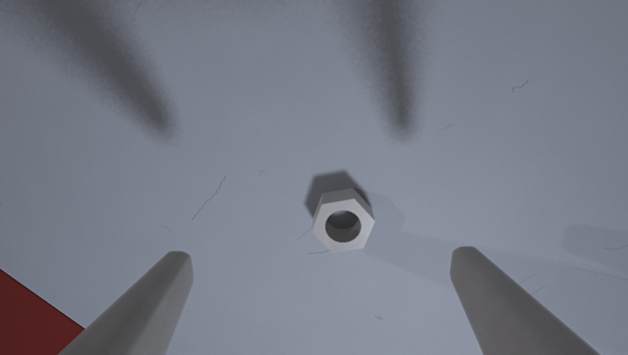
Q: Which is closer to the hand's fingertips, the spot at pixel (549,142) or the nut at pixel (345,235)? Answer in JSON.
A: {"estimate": "nut at pixel (345,235)"}
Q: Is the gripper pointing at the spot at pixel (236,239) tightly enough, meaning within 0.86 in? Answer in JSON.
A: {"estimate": false}
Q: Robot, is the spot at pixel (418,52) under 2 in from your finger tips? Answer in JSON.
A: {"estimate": false}
